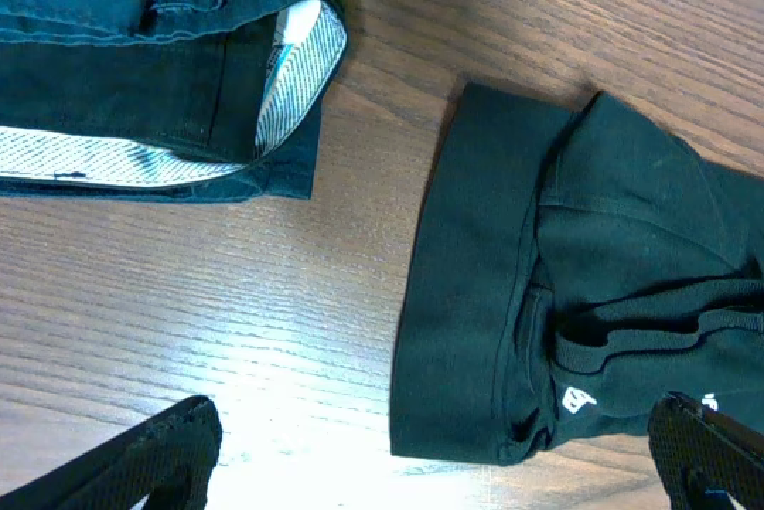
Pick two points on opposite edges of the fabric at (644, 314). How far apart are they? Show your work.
Actual size ≈ 18.7 cm
Opposite edges: (637, 433), (657, 128)
Size in the image = sqrt((657 - 637)^2 + (433 - 128)^2) = 306 px
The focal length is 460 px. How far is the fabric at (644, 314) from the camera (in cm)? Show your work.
Depth = focal length * actual size / size in the image = 460 * 18.7 / 306 = 28.1 cm
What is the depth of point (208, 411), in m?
0.091
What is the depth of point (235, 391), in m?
0.237
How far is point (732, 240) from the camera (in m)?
0.289
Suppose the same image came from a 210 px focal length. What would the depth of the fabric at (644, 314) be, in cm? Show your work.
Depth = focal length * actual size / size in the image = 210 * 18.7 / 306 = 12.8 cm
